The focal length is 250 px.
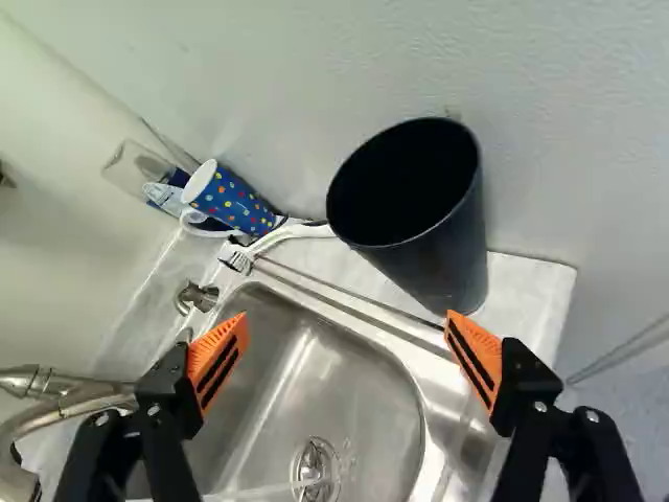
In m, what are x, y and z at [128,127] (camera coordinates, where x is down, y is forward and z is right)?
(-0.234, 0.422, -0.376)

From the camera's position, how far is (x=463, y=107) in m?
0.135

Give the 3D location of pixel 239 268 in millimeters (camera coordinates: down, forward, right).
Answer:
(12, 439, -185)

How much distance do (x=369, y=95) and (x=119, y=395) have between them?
0.550 meters

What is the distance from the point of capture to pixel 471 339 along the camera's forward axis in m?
0.142

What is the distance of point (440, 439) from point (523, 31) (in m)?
0.268

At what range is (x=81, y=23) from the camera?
228mm

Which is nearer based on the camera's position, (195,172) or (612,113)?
(612,113)

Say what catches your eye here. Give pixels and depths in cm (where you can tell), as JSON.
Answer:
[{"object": "blue dotted paper cup", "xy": [239, 201], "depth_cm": 42.0}, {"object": "brush", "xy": [281, 238], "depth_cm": 43.0}, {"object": "black cup", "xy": [461, 245]}]

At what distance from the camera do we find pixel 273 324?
523 millimetres

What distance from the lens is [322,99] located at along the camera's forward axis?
0.592 ft

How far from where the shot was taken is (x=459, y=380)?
220 mm

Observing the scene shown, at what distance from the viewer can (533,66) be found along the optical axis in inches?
4.08

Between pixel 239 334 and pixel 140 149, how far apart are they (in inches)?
16.21

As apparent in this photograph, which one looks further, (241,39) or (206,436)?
(206,436)

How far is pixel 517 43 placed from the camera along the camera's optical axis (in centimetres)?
9.9

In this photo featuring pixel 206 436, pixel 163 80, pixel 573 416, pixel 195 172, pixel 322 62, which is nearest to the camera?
pixel 573 416

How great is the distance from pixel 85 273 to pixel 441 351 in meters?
0.585
